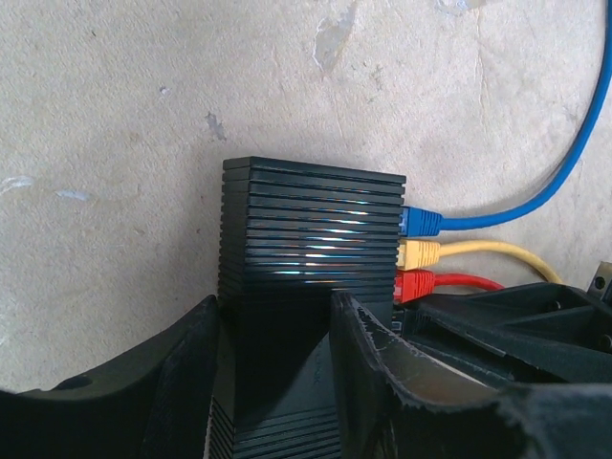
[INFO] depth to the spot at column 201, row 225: 15.2 centimetres
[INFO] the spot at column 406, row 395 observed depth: 6.4 centimetres
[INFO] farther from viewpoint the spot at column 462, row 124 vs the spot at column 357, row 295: the spot at column 462, row 124
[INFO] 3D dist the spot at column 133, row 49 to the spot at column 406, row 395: 13.5 centimetres
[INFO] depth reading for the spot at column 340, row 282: 15.0 centimetres
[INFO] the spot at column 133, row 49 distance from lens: 13.7 centimetres
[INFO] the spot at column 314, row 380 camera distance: 14.9 centimetres
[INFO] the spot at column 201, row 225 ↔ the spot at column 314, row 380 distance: 7.0 centimetres
